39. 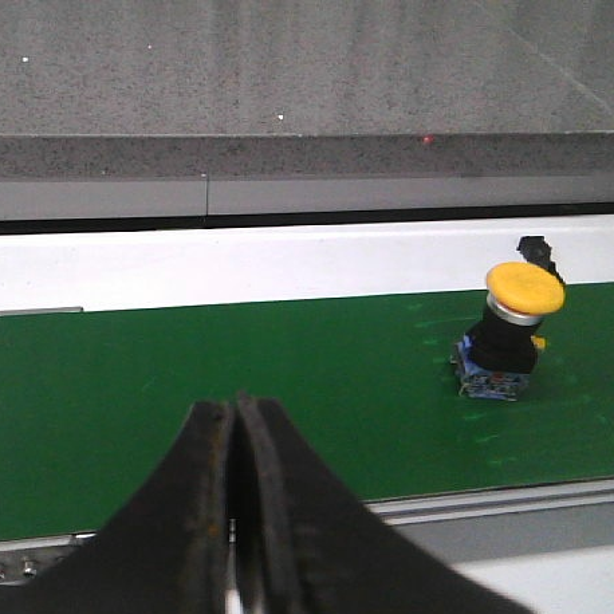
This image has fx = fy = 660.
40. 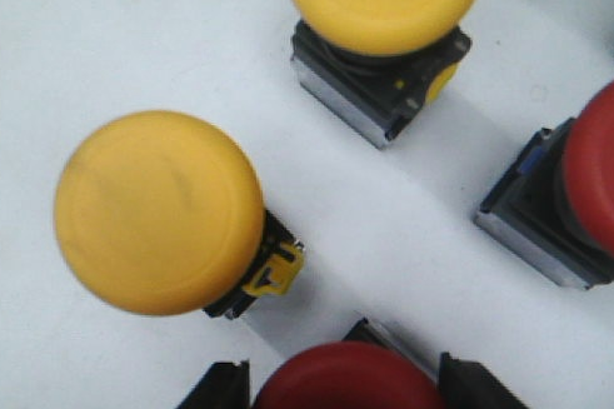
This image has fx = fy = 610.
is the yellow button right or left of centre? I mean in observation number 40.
left
